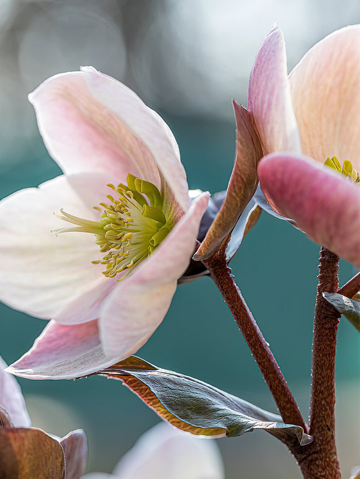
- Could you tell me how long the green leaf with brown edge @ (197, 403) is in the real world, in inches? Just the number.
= 1.8
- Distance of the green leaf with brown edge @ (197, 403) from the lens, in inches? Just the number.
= 6.5
